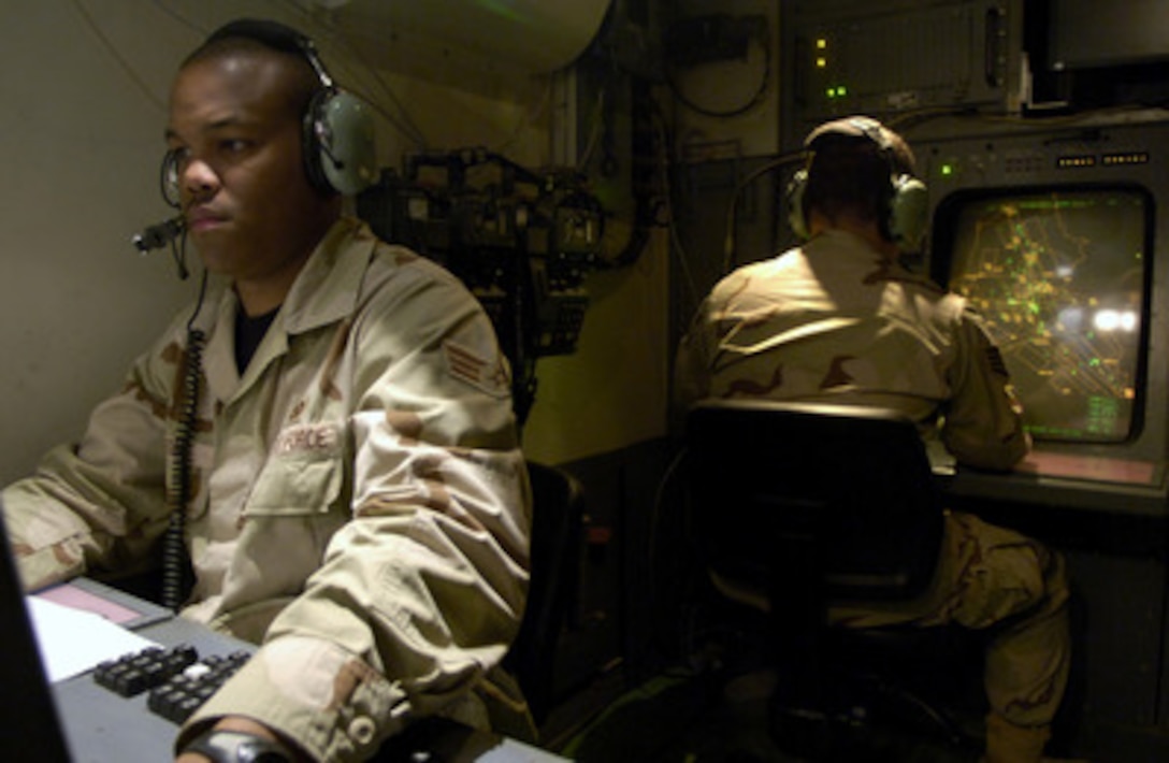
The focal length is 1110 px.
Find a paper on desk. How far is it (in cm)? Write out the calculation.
Location: (77, 638)
Endpoints: (33, 629), (152, 645)
Size in the image = √((152 - 33)² + (645 - 629)²) = 120 px
Physical size ≈ 12.0 cm
Distance = focal length × physical size / size in the image = 1110 × 12.0 / 120 = 111.0 cm
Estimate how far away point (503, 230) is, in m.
1.910
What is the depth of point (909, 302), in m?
1.830
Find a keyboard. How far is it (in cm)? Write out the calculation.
Location: (170, 677)
Endpoints: (95, 680), (247, 660)
Size in the image = √((247 - 95)² + (680 - 660)²) = 153 px
Physical size ≈ 13.9 cm
Distance = focal length × physical size / size in the image = 1110 × 13.9 / 153 = 100.8 cm
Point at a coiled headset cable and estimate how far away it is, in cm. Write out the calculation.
Location: (184, 469)
Endpoints: (172, 609), (204, 270)
Size in the image = √((204 - 172)² + (609 - 270)²) = 341 px
Physical size ≈ 42.7 cm
Distance = focal length × physical size / size in the image = 1110 × 42.7 / 341 = 139.0 cm
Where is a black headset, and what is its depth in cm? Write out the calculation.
Location: (320, 119)
Endpoints: (213, 32), (376, 177)
Size in the image = √((376 - 213)² + (177 - 32)²) = 218 px
Physical size ≈ 26.3 cm
Distance = focal length × physical size / size in the image = 1110 × 26.3 / 218 = 133.9 cm
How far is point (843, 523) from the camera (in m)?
1.621
